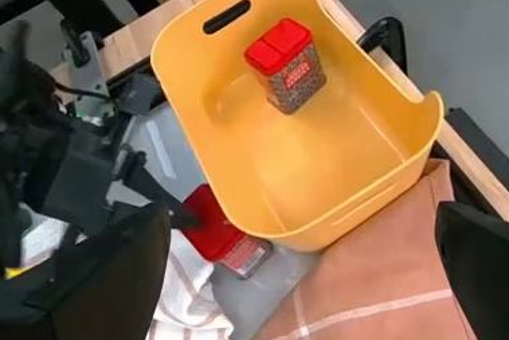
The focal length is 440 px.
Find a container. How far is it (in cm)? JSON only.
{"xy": [224, 238], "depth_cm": 36.7}
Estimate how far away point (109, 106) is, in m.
0.57
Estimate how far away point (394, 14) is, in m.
1.56
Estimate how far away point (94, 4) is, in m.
0.81
